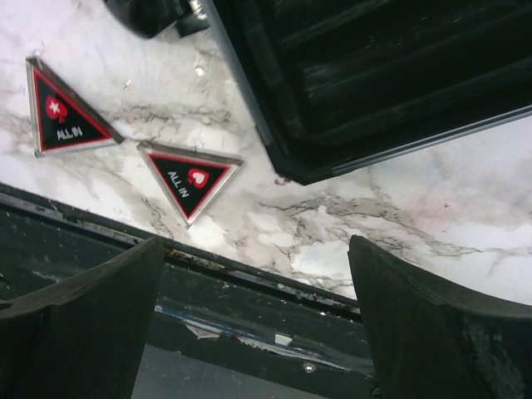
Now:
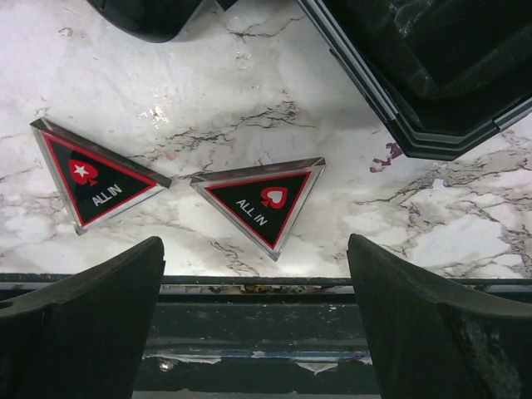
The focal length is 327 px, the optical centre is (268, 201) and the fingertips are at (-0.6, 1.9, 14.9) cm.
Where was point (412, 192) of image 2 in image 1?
[302, 209]
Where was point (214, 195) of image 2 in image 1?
[153, 162]
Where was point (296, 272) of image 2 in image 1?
[203, 245]
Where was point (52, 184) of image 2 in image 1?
[28, 110]
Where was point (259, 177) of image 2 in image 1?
[190, 159]
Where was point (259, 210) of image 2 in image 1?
[184, 184]
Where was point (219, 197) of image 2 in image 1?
[156, 164]
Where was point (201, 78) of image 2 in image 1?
[167, 72]
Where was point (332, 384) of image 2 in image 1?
[211, 353]
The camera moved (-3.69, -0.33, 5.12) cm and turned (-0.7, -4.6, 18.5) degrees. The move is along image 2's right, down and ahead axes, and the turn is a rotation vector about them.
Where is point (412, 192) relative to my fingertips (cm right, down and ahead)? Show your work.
Match in image 1: (302, 209)
Lens distortion: small
Corrected for the turn = (302, 209) rotated by (0.7, 4.6, -18.5) degrees = (329, 190)
Parallax in x = 329 − 412 = -83 px
Pixels from centre = 329 − 268 = 61 px
Depth = (focal length × move right − pixels from centre × move ahead) ÷ parallax = (327 × (-3.69) − 61 × 5.12) ÷ (-83) = (-1206.63 − 312.32) ÷ (-83) = -1518.95 ÷ (-83) = 18.3 cm
Right of the camera = (x − centre x) × depth ÷ focal length = (412 − 268) × 18.3 ÷ 327 = 8.1 cm
Down from the camera = (y − centre y) × depth ÷ focal length = (192 − 201) × 18.3 ÷ 327 = -0.5 cm
Offset = (right, down, depth) − fingertips = (8.1, -0.5, 18.3) − (-0.6, 1.9, 14.9) = (8.7, -2.4, 3.4) cm
Would closing now pinch that exact spot? no
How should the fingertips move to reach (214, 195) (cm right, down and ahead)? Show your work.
Match in image 1: (153, 162)
Lens distortion: small
Corrected for the turn = (153, 162) rotated by (0.7, 4.6, -18.5) degrees = (174, 193)
Parallax in x = 174 − 214 = -40 px
Pixels from centre = 174 − 268 = -94 px
Depth = (focal length × move right − pixels from centre × move ahead) ÷ parallax = (327 × (-3.69) − (-94) × 5.12) ÷ (-40) = (-1206.63 − (-481.28)) ÷ (-40) = -725.35 ÷ (-40) = 18.1 cm
Right of the camera = (x − centre x) × depth ÷ focal length = (214 − 268) × 18.1 ÷ 327 = -3.0 cm
Down from the camera = (y − centre y) × depth ÷ focal length = (195 − 201) × 18.1 ÷ 327 = -0.3 cm
Offset = (right, down, depth) − fingertips = (-3.0, -0.3, 18.1) − (-0.6, 1.9, 14.9) = (-2.4, -2.2, 3.2) cm
Would closing now pinch that exact spot? no
